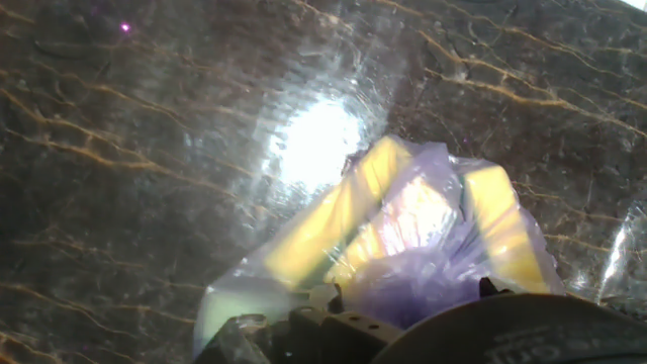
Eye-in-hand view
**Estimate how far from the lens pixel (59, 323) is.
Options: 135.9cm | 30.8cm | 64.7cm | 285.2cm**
30.8cm

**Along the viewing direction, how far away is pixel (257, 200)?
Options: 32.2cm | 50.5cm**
32.2cm

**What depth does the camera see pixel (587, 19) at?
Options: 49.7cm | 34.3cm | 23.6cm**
34.3cm

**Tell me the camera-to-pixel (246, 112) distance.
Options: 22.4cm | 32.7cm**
32.7cm

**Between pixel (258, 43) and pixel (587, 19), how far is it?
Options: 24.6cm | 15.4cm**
24.6cm

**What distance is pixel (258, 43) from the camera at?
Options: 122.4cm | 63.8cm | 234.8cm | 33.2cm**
33.2cm

